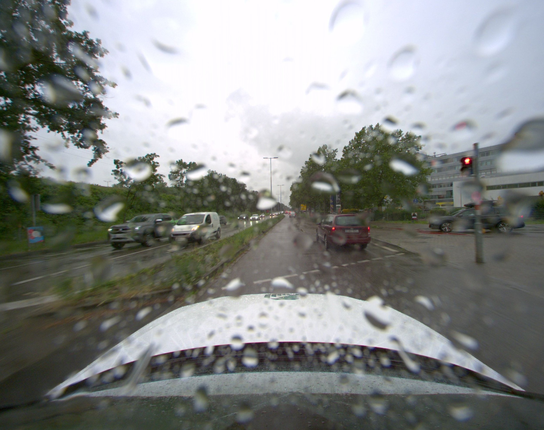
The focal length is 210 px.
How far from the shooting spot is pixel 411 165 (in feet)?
100

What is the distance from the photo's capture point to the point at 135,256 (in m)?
11.1

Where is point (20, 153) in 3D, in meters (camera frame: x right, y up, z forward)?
(-13.65, 3.33, 11.97)

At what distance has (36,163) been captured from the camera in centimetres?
1489

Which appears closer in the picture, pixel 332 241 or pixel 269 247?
pixel 332 241

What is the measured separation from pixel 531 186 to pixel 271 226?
274 feet

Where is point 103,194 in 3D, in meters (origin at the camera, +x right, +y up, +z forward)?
(-24.06, 2.86, 31.20)

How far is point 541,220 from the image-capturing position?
17.9m

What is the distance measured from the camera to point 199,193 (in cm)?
3444

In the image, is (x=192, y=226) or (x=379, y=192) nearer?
(x=192, y=226)

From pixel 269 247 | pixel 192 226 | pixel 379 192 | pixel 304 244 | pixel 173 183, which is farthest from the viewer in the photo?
pixel 173 183

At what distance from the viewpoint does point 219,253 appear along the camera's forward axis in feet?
23.4

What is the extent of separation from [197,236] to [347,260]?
742 cm

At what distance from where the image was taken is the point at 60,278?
11.4ft

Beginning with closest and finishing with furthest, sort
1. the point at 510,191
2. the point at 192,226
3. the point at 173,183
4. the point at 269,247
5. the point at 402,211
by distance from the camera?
the point at 269,247, the point at 192,226, the point at 402,211, the point at 173,183, the point at 510,191

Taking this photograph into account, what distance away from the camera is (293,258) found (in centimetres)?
703

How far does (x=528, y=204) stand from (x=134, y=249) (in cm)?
3463

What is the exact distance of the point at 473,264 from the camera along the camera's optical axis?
19.2ft

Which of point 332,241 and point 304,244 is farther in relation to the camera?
point 304,244

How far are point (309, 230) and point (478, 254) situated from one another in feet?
39.8

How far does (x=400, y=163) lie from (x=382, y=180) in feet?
12.5

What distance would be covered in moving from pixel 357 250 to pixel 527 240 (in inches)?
351

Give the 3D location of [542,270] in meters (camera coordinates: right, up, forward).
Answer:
(6.62, -1.34, 4.94)
